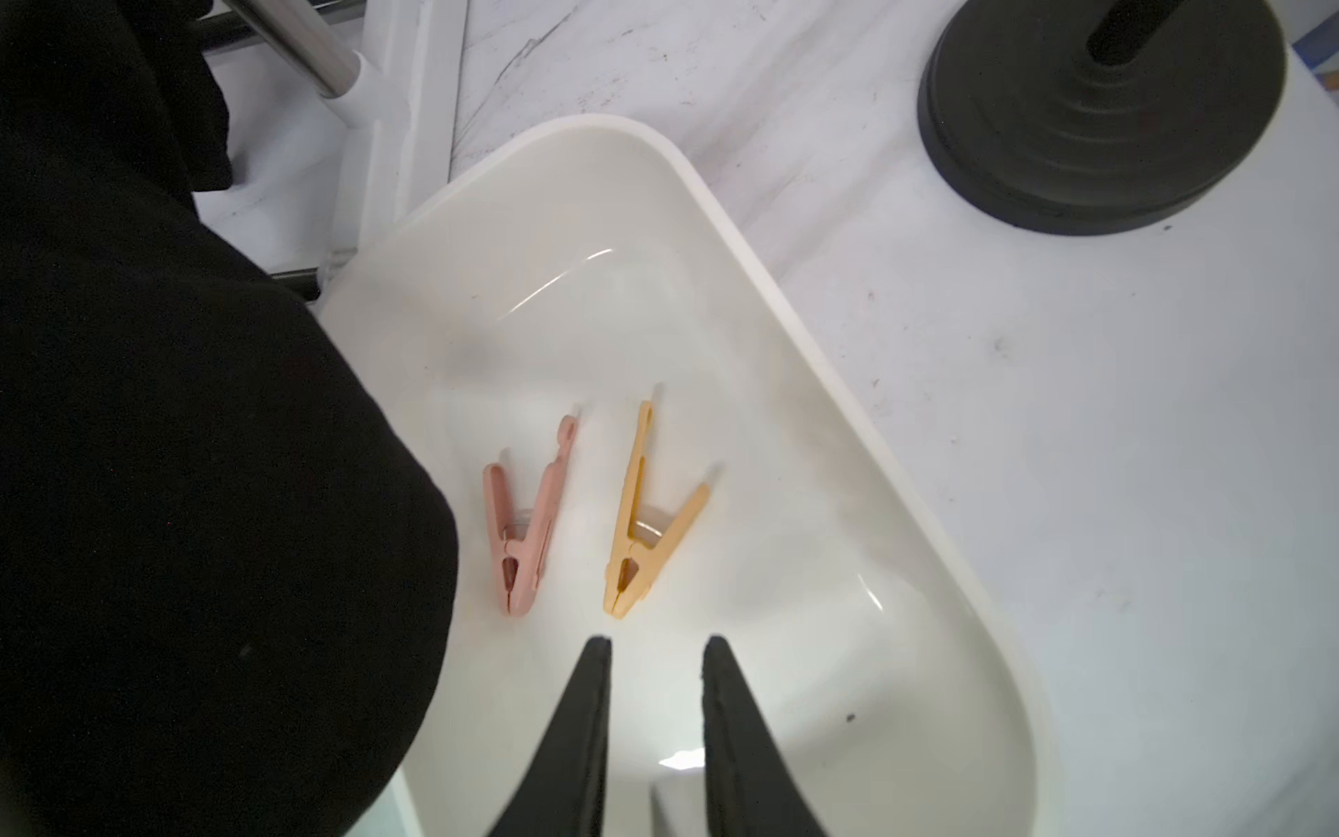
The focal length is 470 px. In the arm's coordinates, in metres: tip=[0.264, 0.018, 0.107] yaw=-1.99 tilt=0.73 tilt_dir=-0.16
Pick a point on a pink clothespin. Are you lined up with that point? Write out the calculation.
Pink clothespin: pixel (525, 570)
Spot straight below the gripper: (708, 599)
Gap right in the picture ≈ -0.074 m
Gap up in the picture ≈ 0.009 m
Picture right, in the arm's axes = (cos(yaw), sin(yaw)) = (cos(-1.99), sin(-1.99)) = (-0.407, -0.913)
Picture up, in the arm's axes = (-sin(yaw), cos(yaw)) = (0.913, -0.407)
Move = gap right × picture right + gap up × picture up = -0.074 × (-0.407, -0.913) + 0.009 × (0.913, -0.407) = (0.038, 0.064) m
New position = tip + move = (0.264, 0.018) + (0.038, 0.064) = (0.302, 0.082) m
Distance to move = √(0.038² + 0.064²) = 0.074 m
Lined up (within 0.02 m)? 0.074 ≥ 0.02, so no
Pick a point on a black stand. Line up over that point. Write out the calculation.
Black stand: pixel (1100, 109)
Spot straight below the gripper: (708, 599)
Gap right in the picture ≈ 0.149 m
Gap up in the picture ≈ 0.167 m
Picture right, in the arm's axes = (cos(yaw), sin(yaw)) = (cos(-1.99), sin(-1.99)) = (-0.407, -0.913)
Picture up, in the arm's axes = (-sin(yaw), cos(yaw)) = (0.913, -0.407)
Move = gap right × picture right + gap up × picture up = 0.149 × (-0.407, -0.913) + 0.167 × (0.913, -0.407) = (0.092, -0.204) m
New position = tip + move = (0.264, 0.018) + (0.092, -0.204) = (0.356, -0.186) m
Distance to move = √(0.092² + (-0.204)²) = 0.224 m
Lined up to begin with (within 0.02 m)? 0.224 ≥ 0.02, so no
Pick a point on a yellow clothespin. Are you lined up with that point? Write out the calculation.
Yellow clothespin: pixel (625, 536)
Spot straight below the gripper: (708, 599)
Gap right in the picture ≈ -0.031 m
Gap up in the picture ≈ 0.022 m
Picture right, in the arm's axes = (cos(yaw), sin(yaw)) = (cos(-1.99), sin(-1.99)) = (-0.407, -0.913)
Picture up, in the arm's axes = (-sin(yaw), cos(yaw)) = (0.913, -0.407)
Move = gap right × picture right + gap up × picture up = -0.031 × (-0.407, -0.913) + 0.022 × (0.913, -0.407) = (0.033, 0.019) m
New position = tip + move = (0.264, 0.018) + (0.033, 0.019) = (0.297, 0.037) m
Distance to move = √(0.033² + 0.019²) = 0.038 m
Lined up (within 0.02 m)? 0.038 ≥ 0.02, so no
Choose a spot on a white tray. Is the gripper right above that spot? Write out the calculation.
White tray: pixel (790, 326)
Spot straight below the gripper: (708, 599)
Gap right in the picture ≈ 0.031 m
Gap up in the picture ≈ 0.077 m
Picture right, in the arm's axes = (cos(yaw), sin(yaw)) = (cos(-1.99), sin(-1.99)) = (-0.407, -0.913)
Picture up, in the arm's axes = (-sin(yaw), cos(yaw)) = (0.913, -0.407)
Move = gap right × picture right + gap up × picture up = 0.031 × (-0.407, -0.913) + 0.077 × (0.913, -0.407) = (0.058, -0.060) m
New position = tip + move = (0.264, 0.018) + (0.058, -0.060) = (0.322, -0.042) m
Distance to move = √(0.058² + (-0.060)²) = 0.083 m
Lined up (within 0.02 m)? 0.083 ≥ 0.02, so no
